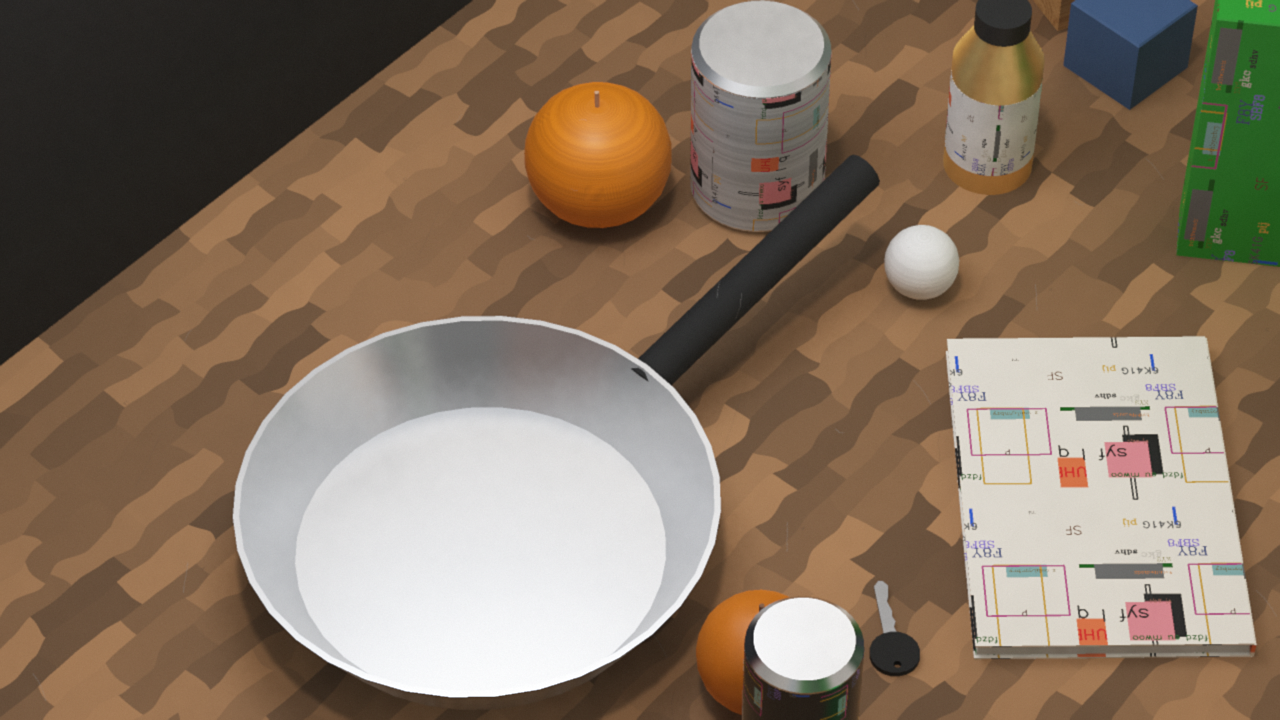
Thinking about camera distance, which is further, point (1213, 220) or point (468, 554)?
point (1213, 220)

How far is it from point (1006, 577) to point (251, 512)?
375 mm

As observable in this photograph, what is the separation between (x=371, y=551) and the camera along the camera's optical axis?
1647 millimetres

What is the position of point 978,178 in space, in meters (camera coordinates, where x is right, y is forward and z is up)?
(0.186, 1.806, 0.100)

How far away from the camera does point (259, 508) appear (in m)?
1.63

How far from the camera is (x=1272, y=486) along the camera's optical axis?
5.503 ft

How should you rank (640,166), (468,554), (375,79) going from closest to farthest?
(468,554) → (640,166) → (375,79)

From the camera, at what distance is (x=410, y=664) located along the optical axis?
1601 mm

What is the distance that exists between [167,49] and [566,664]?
46.0 cm

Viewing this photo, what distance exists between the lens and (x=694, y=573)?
1.59 m

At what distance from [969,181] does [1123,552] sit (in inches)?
10.55

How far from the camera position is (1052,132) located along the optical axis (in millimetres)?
1846

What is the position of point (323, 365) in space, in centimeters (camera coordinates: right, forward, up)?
(-16.1, 167.5, -0.3)

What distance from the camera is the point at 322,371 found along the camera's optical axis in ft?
5.49

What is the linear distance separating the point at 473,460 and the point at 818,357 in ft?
0.64

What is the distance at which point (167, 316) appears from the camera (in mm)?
1758
